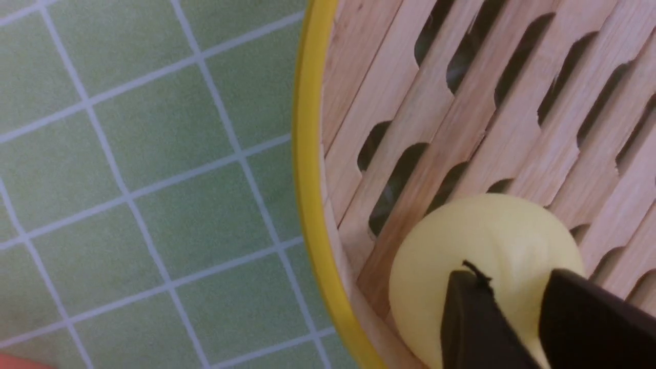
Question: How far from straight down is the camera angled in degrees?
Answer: 10°

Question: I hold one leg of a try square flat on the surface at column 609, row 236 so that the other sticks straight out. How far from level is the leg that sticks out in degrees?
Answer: 87°

